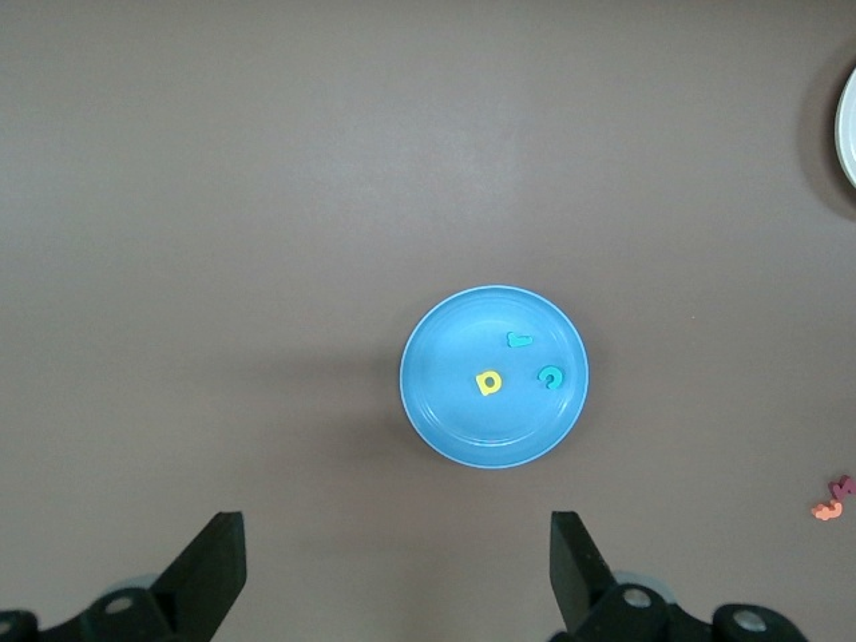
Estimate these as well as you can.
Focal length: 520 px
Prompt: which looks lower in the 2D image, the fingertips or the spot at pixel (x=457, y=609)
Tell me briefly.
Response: In the 2D image, the spot at pixel (x=457, y=609) appears lower than the fingertips.

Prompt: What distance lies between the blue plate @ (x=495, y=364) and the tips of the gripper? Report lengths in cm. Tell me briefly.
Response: Roughly 40.6 cm.

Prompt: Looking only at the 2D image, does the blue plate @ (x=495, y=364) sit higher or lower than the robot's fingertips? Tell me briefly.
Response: In the 2D image, the blue plate @ (x=495, y=364) appears higher than the robot's fingertips.

